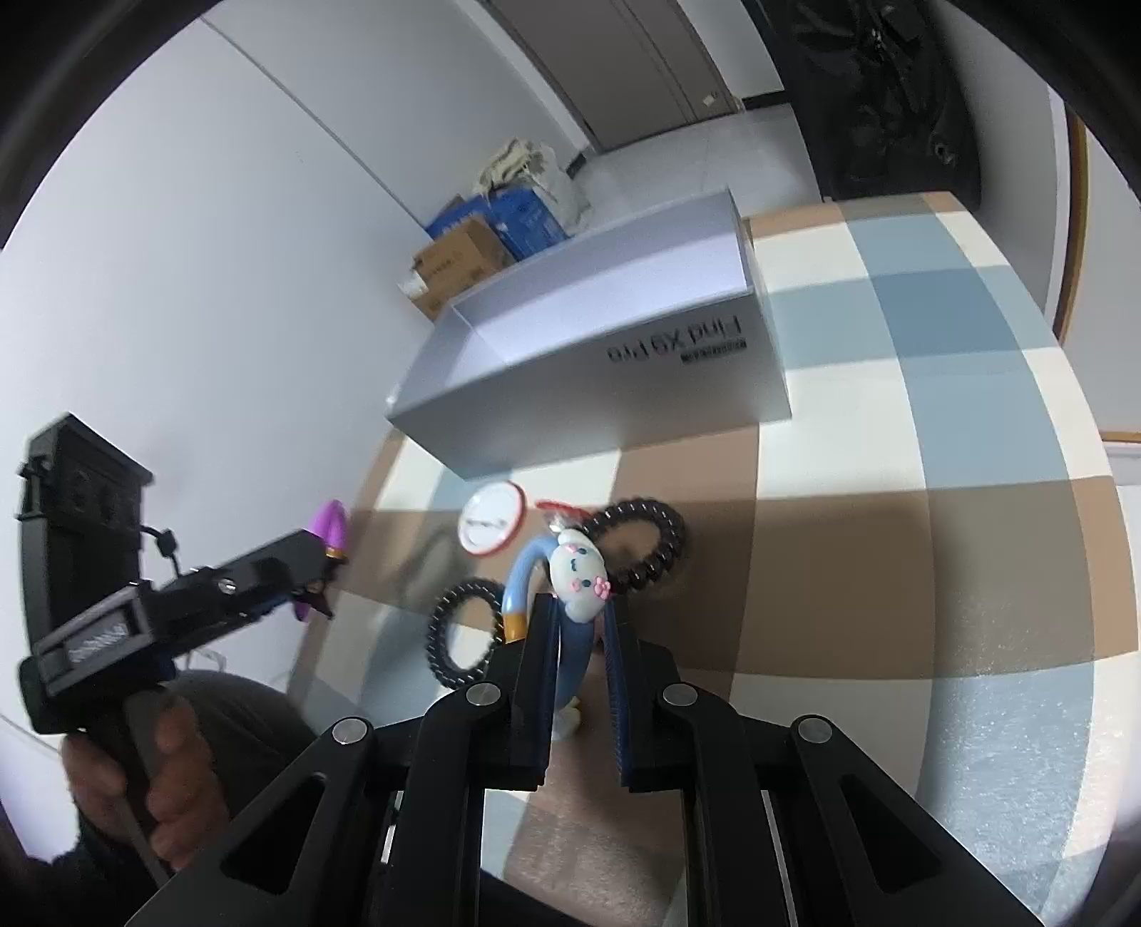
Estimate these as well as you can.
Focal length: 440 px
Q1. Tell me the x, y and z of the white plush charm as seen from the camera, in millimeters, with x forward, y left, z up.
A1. [112, 1, -22]

